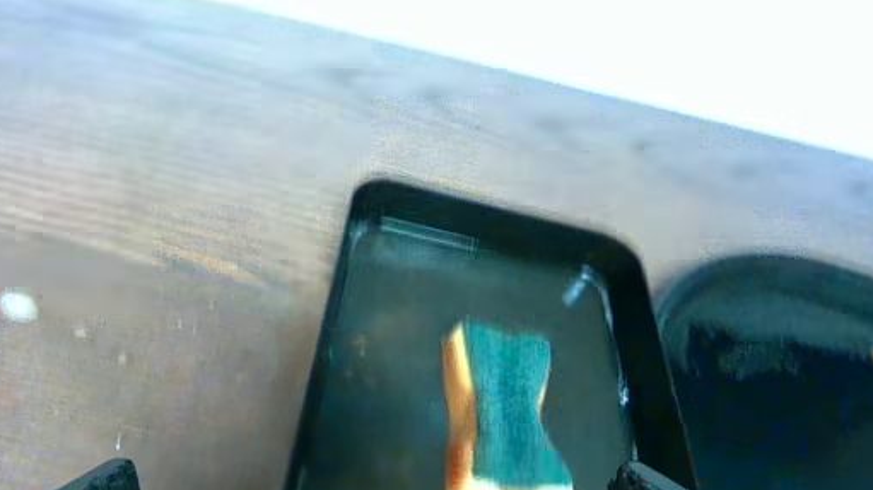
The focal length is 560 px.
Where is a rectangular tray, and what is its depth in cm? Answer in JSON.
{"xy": [448, 258], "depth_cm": 36.4}
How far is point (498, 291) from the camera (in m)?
0.355
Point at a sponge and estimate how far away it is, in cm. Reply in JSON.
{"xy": [509, 478], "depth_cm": 24.7}
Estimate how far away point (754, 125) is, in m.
0.595
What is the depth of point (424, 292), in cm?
34.1
